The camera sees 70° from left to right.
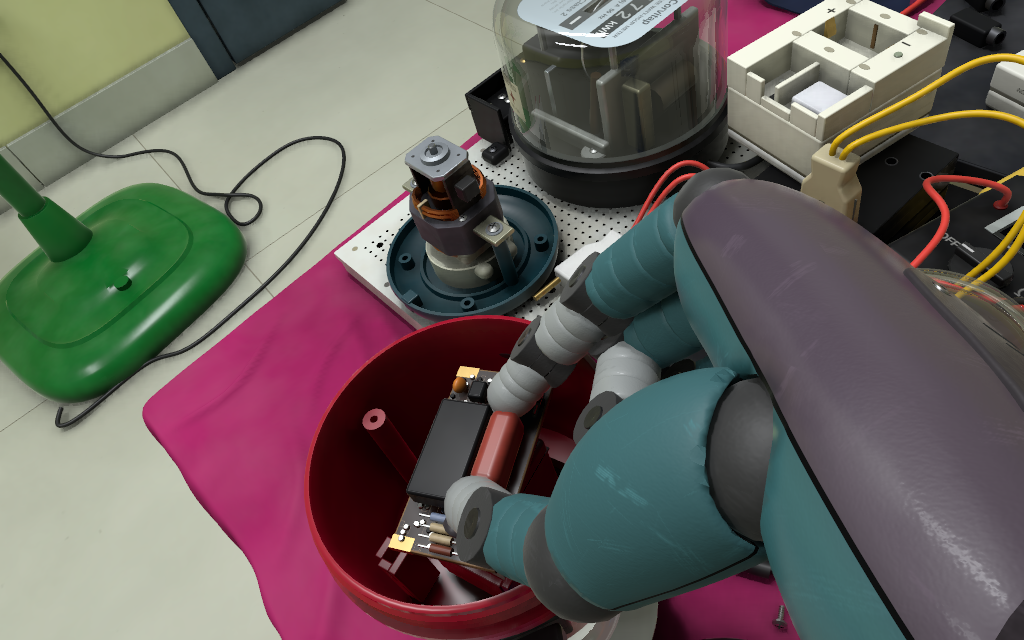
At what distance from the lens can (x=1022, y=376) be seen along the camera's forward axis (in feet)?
0.28

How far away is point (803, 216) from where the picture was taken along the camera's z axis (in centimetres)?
11.5

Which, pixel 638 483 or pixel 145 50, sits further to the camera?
pixel 145 50

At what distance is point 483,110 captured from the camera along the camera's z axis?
47.7 centimetres

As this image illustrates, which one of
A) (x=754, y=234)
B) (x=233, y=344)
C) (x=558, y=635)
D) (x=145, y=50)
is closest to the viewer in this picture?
(x=754, y=234)

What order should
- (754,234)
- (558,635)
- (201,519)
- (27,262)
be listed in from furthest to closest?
(27,262), (201,519), (558,635), (754,234)

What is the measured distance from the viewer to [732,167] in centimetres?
42.5

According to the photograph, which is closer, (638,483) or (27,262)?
(638,483)

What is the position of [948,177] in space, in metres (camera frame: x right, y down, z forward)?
(0.205, -0.067, 0.343)

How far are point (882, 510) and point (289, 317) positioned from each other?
43.4 centimetres

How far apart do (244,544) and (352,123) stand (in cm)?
98.5

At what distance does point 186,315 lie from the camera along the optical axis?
1.01 meters

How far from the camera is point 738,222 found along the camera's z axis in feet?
0.39

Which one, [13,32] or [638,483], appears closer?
[638,483]

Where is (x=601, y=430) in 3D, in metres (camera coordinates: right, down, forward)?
(0.014, 0.017, 0.111)

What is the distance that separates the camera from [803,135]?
36.0 cm

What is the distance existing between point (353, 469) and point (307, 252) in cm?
88.8

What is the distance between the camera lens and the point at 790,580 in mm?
83

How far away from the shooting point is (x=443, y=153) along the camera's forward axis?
1.209 feet

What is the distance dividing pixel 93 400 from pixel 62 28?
68.1 centimetres

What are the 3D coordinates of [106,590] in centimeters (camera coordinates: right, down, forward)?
(-44.2, 29.5, 79.6)

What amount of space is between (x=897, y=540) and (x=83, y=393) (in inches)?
42.48

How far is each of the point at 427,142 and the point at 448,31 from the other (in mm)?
1073
